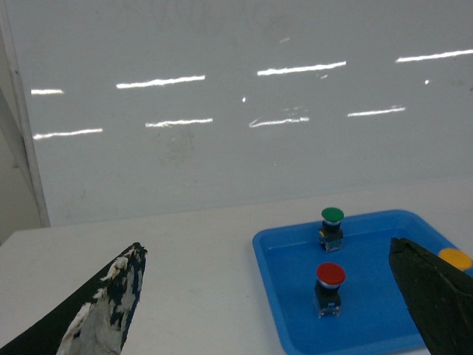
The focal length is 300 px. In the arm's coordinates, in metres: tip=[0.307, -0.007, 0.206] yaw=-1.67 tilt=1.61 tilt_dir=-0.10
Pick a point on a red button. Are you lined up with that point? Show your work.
Red button: pixel (331, 275)
Spot straight below the gripper: below the picture
Offset right in the picture ≈ 0.095 m
Offset up in the picture ≈ 0.211 m
Picture right, in the arm's axes = (cos(yaw), sin(yaw)) = (cos(-1.67), sin(-1.67)) = (-0.099, -0.995)
Picture up, in the arm's axes = (-sin(yaw), cos(yaw)) = (0.995, -0.099)
Move = offset right · picture right + offset up · picture up = 0.095 · (-0.099, -0.995) + 0.211 · (0.995, -0.099) = (0.201, -0.115) m
Target = tip + move = (0.307, -0.007) + (0.201, -0.115) = (0.508, -0.122) m
Length of the move = √(0.201² + (-0.115)²) = 0.232 m
Lined up (within 0.02 m)? 0.232 ≥ 0.02, so no
